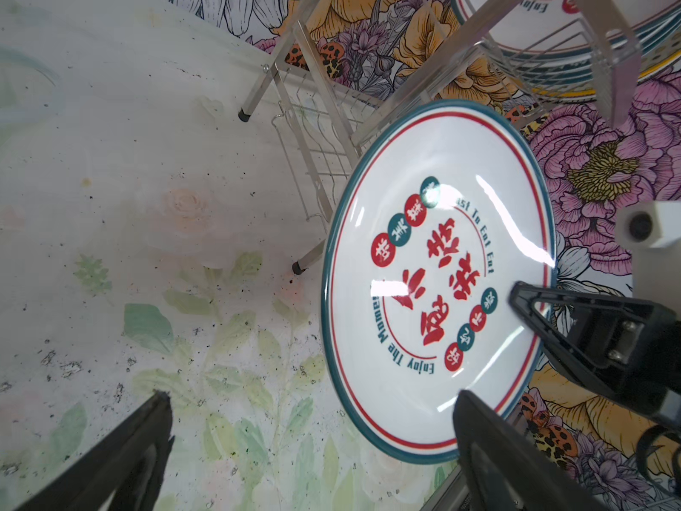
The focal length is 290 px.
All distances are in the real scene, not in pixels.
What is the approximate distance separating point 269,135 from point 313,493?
430 mm

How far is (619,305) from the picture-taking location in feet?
0.71

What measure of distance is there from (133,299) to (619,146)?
30.53 inches

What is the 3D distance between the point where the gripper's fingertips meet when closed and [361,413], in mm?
67

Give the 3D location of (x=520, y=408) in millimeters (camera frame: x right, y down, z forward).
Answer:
(388, 309, 678)

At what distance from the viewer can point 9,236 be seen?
0.19m

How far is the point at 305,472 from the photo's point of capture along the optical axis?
0.956 ft

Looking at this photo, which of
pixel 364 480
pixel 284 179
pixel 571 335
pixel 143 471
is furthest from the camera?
pixel 284 179

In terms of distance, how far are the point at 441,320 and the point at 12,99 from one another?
392mm

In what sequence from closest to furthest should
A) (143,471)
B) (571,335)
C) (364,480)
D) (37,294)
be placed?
(143,471) → (37,294) → (571,335) → (364,480)

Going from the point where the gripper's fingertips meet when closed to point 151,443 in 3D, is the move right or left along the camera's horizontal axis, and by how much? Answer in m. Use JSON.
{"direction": "left", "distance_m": 0.044}

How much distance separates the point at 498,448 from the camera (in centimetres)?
8.2

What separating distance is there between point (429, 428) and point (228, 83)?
1.533 ft

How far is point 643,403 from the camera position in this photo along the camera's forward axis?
197 mm

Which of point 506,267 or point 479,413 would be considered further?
point 506,267

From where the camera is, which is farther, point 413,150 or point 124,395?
point 124,395

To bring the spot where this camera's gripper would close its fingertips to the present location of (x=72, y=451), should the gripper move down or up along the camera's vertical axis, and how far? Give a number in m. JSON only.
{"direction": "down", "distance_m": 0.077}

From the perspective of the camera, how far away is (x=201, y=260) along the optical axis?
291mm

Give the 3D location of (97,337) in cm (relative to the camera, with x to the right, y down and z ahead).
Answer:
(-19.2, 6.0, 21.1)

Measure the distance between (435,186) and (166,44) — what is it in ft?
1.34

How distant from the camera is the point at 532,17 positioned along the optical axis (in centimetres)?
24.6

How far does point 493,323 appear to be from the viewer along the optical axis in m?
0.23

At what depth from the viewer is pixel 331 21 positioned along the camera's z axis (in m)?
0.52

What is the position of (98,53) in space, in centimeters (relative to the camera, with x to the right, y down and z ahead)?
(-27.1, -21.1, 28.9)

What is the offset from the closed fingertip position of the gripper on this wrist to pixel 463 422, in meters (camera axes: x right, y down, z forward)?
(0.049, 0.002, 0.004)

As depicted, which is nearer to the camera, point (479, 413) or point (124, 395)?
point (479, 413)

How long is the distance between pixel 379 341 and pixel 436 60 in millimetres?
199
